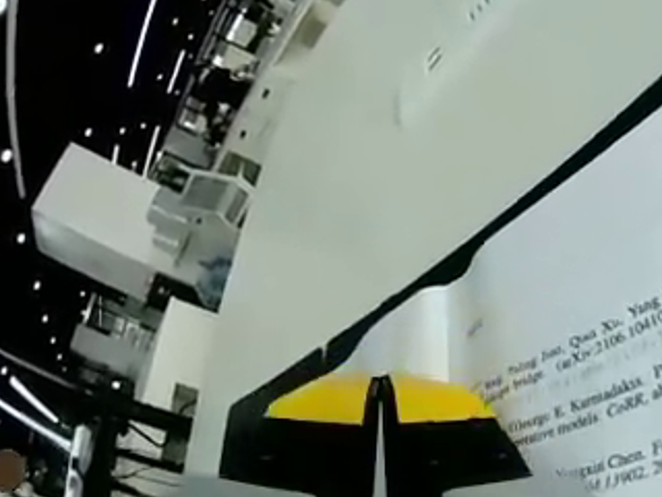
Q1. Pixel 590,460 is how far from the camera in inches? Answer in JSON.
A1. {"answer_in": 2.6}

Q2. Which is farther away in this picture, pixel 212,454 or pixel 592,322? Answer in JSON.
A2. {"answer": "pixel 212,454"}

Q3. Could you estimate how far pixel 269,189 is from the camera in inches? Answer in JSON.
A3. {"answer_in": 23.6}

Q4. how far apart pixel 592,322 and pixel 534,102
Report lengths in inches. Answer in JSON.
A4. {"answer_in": 3.8}

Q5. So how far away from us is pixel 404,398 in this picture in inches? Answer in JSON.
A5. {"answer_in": 3.9}

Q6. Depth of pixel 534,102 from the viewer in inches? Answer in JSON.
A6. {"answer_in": 5.5}

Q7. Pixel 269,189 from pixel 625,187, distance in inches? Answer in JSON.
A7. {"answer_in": 21.5}

